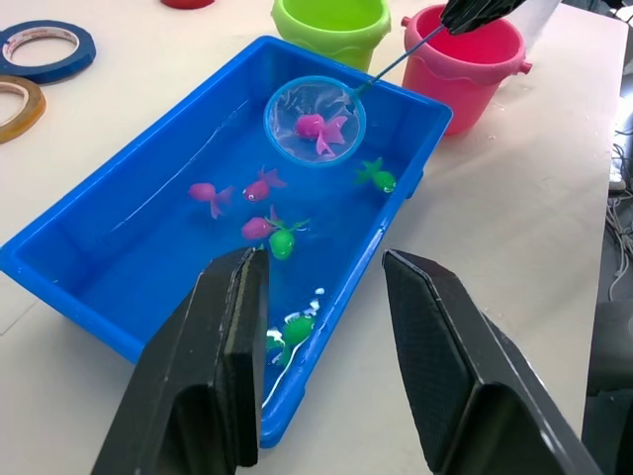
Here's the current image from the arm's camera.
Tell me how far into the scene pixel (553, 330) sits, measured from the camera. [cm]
It's 32.1 centimetres away.

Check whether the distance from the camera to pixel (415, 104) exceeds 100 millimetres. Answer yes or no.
Yes.

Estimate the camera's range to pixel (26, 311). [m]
Roughly 0.276 metres from the viewpoint.

